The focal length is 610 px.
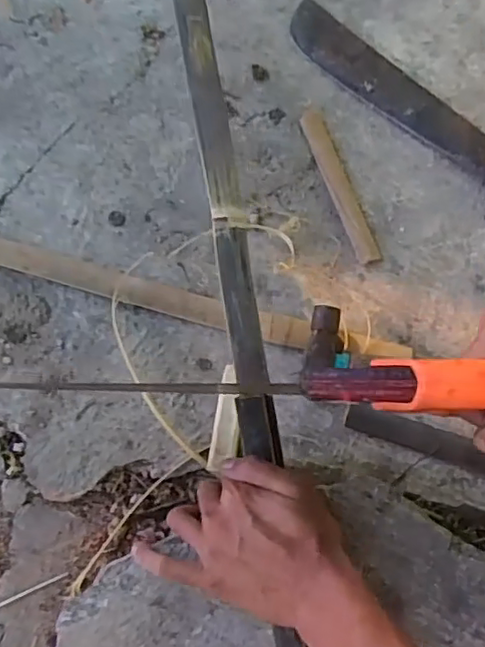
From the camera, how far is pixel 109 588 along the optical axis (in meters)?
0.443

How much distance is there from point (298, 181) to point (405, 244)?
11.7cm

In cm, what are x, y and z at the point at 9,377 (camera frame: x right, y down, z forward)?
(-20.4, 5.0, 55.7)

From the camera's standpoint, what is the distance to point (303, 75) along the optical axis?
64.0cm

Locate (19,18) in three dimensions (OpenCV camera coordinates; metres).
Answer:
(-0.223, -0.303, 0.692)

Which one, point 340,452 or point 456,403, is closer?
point 456,403

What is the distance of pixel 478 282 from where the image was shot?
561mm

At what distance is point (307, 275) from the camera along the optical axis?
0.560 meters

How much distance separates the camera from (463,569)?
45.0cm

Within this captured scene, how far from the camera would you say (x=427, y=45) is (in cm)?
64.9

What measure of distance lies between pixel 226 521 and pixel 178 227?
0.952ft

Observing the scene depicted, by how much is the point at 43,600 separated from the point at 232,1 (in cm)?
60.4

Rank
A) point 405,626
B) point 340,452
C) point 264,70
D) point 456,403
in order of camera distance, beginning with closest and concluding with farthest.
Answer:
point 456,403 < point 405,626 < point 340,452 < point 264,70

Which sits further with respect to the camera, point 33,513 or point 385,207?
point 385,207

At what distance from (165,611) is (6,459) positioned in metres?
0.203

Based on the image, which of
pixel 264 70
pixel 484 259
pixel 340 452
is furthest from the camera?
pixel 264 70

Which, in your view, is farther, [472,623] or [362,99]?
[362,99]

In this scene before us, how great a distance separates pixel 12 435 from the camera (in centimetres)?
54.3

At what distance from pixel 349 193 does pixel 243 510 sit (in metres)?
0.324

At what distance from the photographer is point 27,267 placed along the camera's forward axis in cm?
58.0

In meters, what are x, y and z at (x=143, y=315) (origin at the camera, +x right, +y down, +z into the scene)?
(-0.088, -0.005, 0.567)

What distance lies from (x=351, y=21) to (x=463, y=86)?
0.131m

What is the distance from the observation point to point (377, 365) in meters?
0.348
